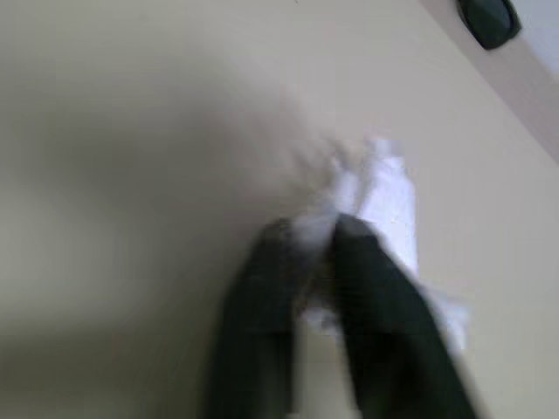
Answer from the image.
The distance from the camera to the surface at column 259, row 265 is 7.0 cm.
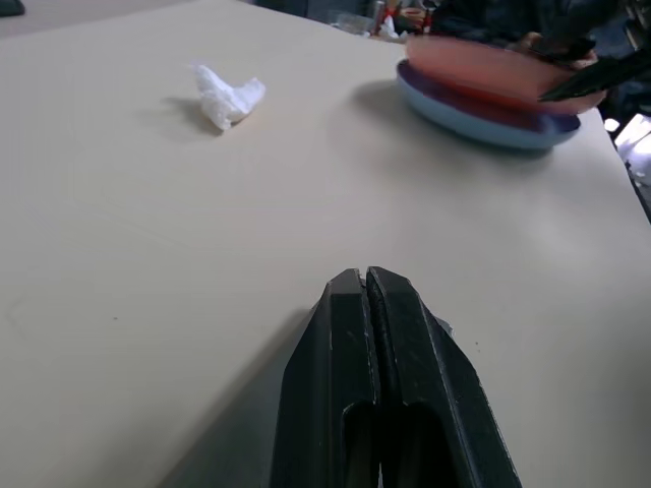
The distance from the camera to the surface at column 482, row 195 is 29.5 cm.
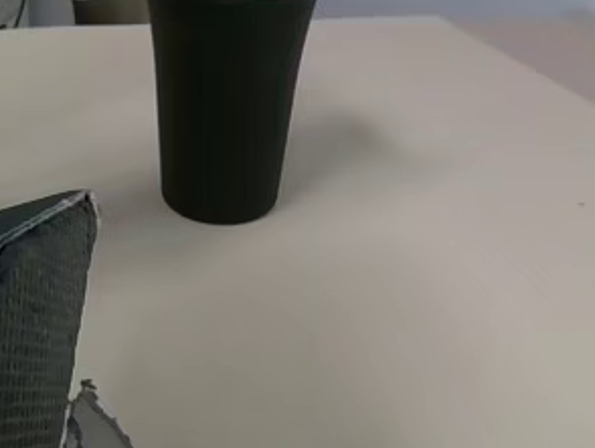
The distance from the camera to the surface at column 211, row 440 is 26.9 cm.
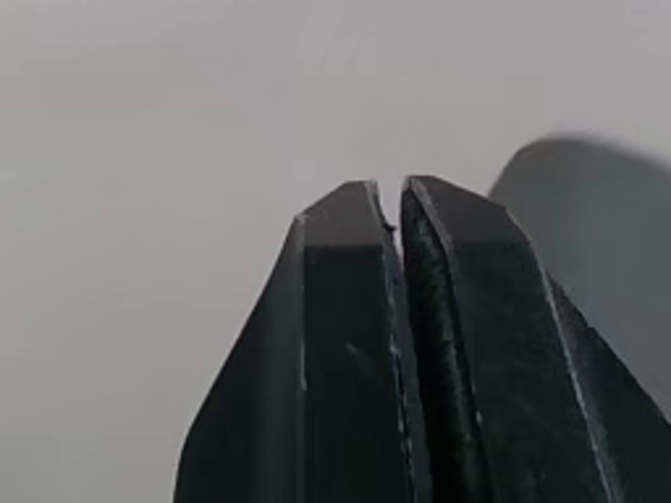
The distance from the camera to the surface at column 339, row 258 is 7.7 cm.
